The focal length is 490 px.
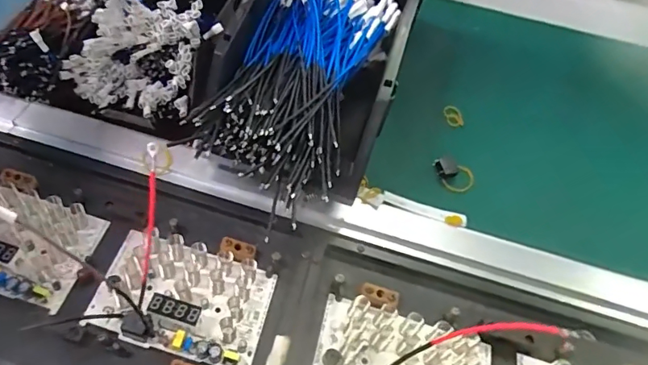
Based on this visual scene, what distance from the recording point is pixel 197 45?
0.501 m

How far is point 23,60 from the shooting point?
0.462 m

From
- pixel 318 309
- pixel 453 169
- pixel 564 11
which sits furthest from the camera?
pixel 564 11

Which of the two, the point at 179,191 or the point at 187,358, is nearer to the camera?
the point at 187,358

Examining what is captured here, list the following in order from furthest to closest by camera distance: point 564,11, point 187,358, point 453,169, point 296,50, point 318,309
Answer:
point 564,11 → point 453,169 → point 296,50 → point 318,309 → point 187,358

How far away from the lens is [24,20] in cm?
57.2

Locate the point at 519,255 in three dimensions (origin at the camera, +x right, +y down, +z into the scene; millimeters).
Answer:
(178, 66, 482)

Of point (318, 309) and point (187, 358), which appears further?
point (318, 309)

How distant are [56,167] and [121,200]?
0.078 m

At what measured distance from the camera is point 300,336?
39.3cm

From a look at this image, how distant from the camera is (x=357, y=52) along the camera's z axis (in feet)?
1.596

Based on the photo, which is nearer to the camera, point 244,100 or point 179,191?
point 244,100

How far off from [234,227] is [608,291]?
0.338 meters

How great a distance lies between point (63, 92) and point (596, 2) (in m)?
0.626

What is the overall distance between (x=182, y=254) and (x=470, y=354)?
0.249 m

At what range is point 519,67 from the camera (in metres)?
0.640

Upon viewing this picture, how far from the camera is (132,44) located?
19.72 inches

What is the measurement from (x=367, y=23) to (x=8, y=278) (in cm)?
39.9

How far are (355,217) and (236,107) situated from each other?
0.514 feet

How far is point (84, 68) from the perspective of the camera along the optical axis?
0.507 metres

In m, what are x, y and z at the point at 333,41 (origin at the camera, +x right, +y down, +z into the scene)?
(0.008, -0.139, 0.483)

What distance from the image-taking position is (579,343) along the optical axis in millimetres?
433

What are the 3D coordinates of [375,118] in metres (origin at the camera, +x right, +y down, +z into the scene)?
(0.042, -0.054, 0.417)
